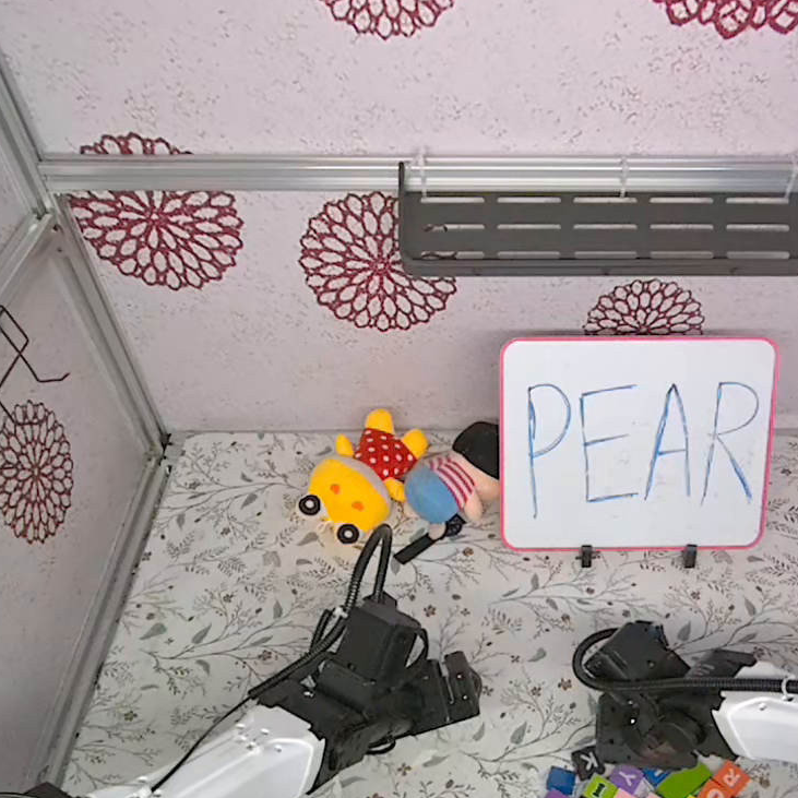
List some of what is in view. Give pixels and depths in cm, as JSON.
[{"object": "orange R block", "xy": [729, 779], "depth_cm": 88.7}, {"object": "pink framed whiteboard", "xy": [606, 442], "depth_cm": 103.4}, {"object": "pink striped plush doll", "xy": [463, 480], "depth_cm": 108.8}, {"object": "yellow plush toy", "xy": [352, 490], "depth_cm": 107.6}]
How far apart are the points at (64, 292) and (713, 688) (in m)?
0.931
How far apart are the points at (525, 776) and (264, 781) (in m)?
0.402
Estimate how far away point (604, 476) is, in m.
1.047
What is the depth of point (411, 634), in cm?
71.8
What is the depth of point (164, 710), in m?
0.954
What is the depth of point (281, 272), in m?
1.065
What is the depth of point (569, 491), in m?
1.049
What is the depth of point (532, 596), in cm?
105.9
